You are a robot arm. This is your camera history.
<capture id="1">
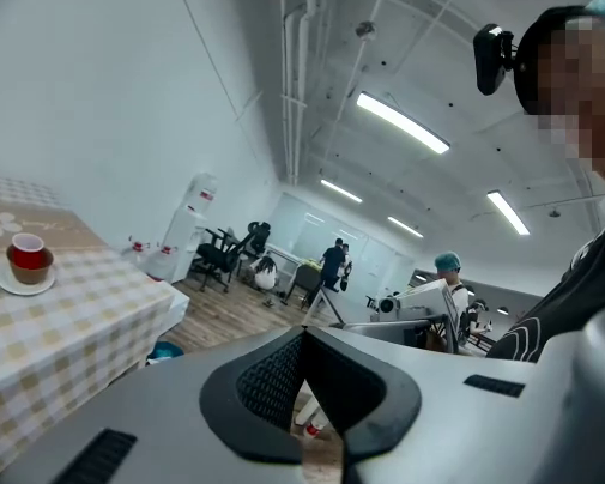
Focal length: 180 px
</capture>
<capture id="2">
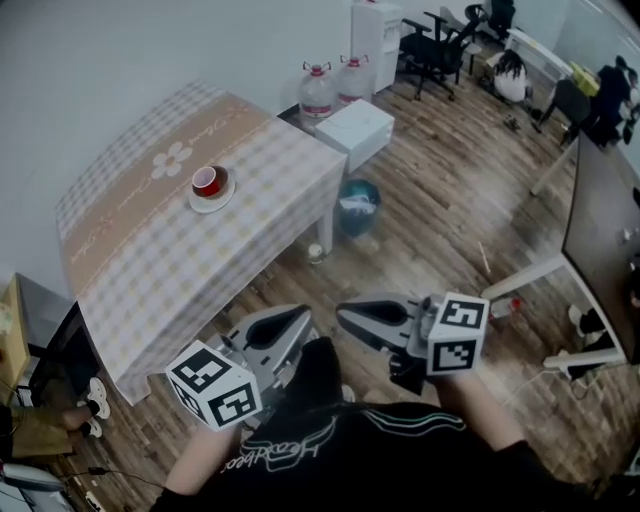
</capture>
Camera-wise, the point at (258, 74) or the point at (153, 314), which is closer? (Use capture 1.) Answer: The point at (153, 314)
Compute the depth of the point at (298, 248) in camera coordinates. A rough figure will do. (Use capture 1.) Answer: 16 ft
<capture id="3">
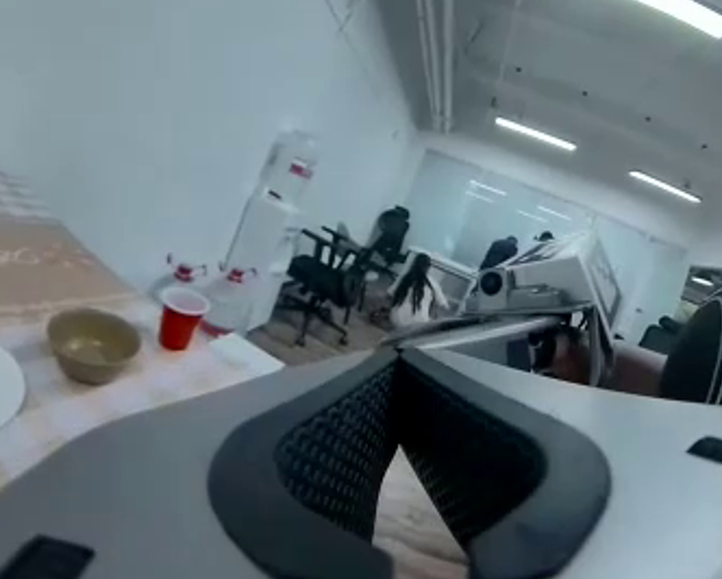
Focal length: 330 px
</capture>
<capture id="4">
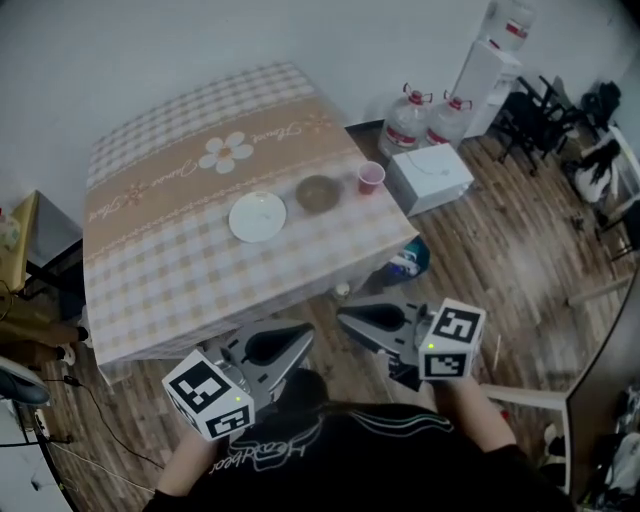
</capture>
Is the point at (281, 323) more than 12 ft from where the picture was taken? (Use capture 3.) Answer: No
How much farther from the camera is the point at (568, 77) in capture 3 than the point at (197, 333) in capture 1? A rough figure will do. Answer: 6 ft
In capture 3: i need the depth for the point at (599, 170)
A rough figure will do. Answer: 13 ft
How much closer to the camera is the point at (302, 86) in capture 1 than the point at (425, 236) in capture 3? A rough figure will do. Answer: 10 ft
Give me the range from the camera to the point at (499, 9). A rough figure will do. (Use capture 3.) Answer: 8 ft
